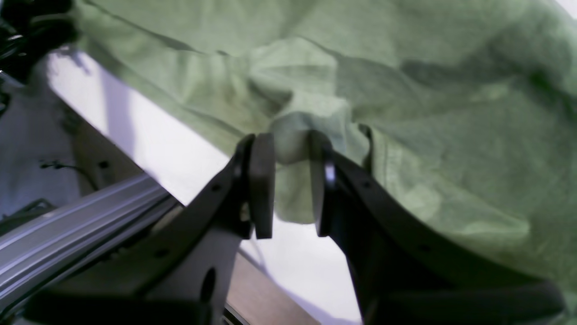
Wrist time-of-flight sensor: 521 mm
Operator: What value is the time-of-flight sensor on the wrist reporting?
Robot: 521 mm
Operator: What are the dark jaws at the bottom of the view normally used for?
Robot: Gripping and holding things
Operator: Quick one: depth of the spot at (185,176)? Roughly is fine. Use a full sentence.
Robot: In camera coordinates, the spot at (185,176) has a depth of 26 cm.
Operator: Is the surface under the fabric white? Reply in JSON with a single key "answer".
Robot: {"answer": "yes"}
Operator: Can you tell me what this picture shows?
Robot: A dark two-fingered gripper is over a crumpled grey-green cloth lying on a white surface, with blurry dark equipment off to the left.
